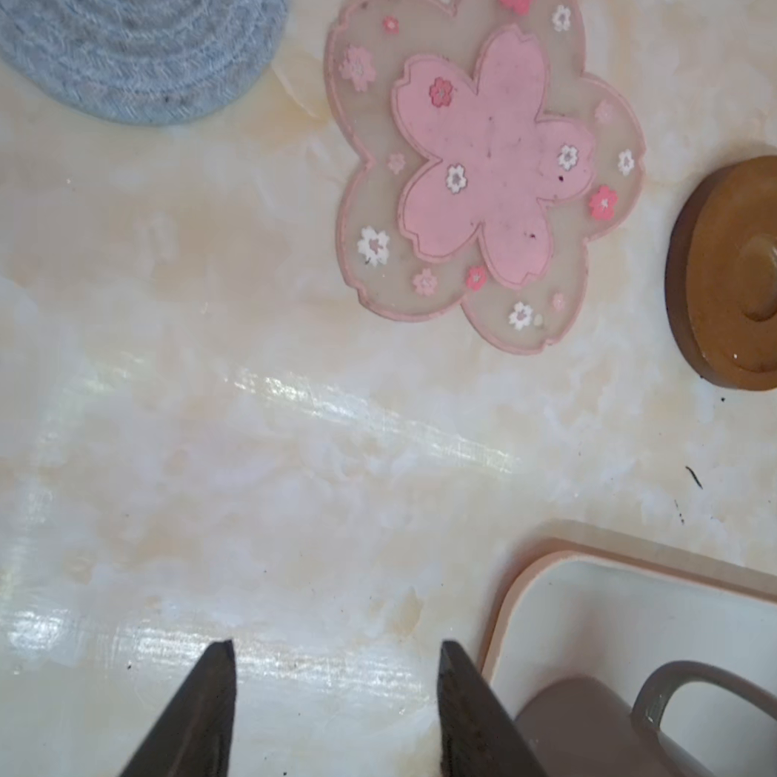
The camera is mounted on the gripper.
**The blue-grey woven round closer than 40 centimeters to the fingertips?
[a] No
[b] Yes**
[b] Yes

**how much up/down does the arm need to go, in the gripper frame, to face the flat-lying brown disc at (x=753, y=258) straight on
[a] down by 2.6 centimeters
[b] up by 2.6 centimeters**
[b] up by 2.6 centimeters

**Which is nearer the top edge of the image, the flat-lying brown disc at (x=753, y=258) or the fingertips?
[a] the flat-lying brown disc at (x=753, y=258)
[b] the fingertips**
[a] the flat-lying brown disc at (x=753, y=258)

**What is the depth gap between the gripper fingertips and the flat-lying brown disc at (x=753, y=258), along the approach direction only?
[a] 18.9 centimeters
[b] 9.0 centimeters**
[a] 18.9 centimeters

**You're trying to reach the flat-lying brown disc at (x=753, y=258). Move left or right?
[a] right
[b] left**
[a] right

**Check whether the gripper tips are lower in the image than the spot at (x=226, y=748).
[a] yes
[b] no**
[b] no

